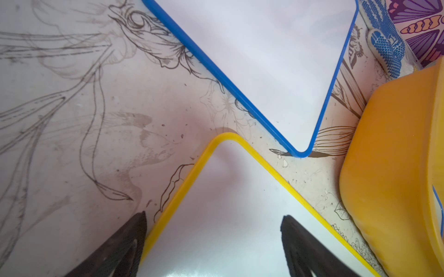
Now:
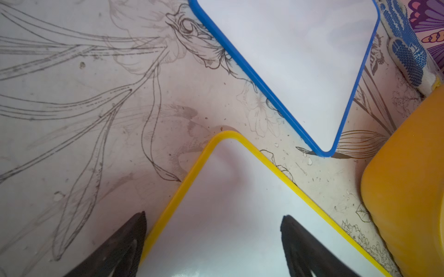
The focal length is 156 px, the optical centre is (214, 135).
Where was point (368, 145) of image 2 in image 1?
[346, 141]
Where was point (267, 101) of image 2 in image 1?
[236, 102]
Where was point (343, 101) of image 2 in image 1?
[321, 97]
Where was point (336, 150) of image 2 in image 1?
[313, 149]
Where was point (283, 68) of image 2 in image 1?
[253, 64]
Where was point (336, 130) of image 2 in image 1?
[313, 128]
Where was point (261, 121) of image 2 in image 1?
[229, 124]
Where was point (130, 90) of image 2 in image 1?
[62, 98]
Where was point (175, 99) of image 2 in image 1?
[123, 106]
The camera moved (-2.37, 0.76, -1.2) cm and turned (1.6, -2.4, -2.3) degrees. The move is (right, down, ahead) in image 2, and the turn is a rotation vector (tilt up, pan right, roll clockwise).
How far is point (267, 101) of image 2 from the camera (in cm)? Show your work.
Match in image 1: (236, 102)
Lens distortion: small
With the camera's turn undone = (236, 102) rotated by (-1.6, 2.4, 2.3) degrees = (244, 107)
Shift in x = 244 - 267 = -23 px
Pixels from centre = 244 - 214 = 30 px
Depth = (focal length * move right - pixels from centre * move ahead) / shift = (156 * (-2.37) - 30 * (-1.2)) / (-23) = (-369.72 - (-36)) / (-23) = -333.72 / (-23) = 14.5 cm
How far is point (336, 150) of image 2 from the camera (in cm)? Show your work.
Match in image 1: (313, 149)
Lens distortion: small
With the camera's turn undone = (313, 149) rotated by (-1.6, 2.4, 2.3) degrees = (322, 158)
Shift in x = 322 - 336 = -14 px
Pixels from centre = 322 - 214 = 108 px
Depth = (focal length * move right - pixels from centre * move ahead) / shift = (156 * (-2.37) - 108 * (-1.2)) / (-14) = (-369.72 - (-129.6)) / (-14) = -240.12 / (-14) = 17.2 cm
